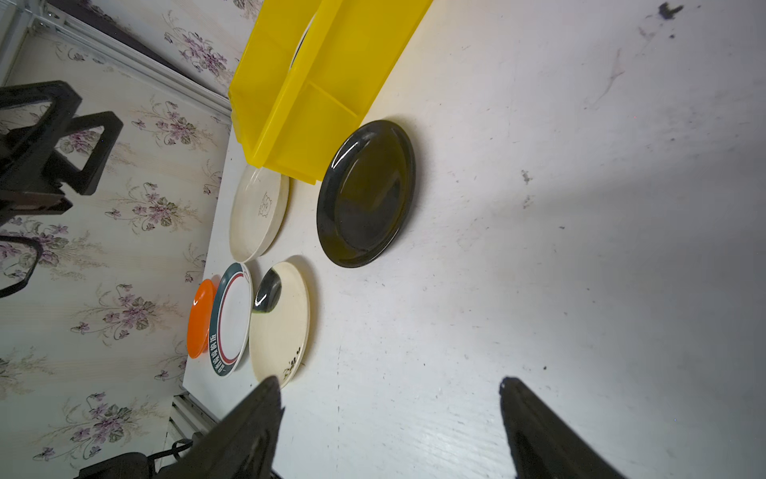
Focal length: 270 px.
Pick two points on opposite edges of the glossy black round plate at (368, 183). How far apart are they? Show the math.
Physical size ≈ 14.7 cm
Edge pixels: (336, 264), (396, 124)
Apparent size = √((396 - 336)² + (264 - 124)²) = 152 px
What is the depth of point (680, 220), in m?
0.135
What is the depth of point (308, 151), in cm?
32.5
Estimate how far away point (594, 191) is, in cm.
16.2
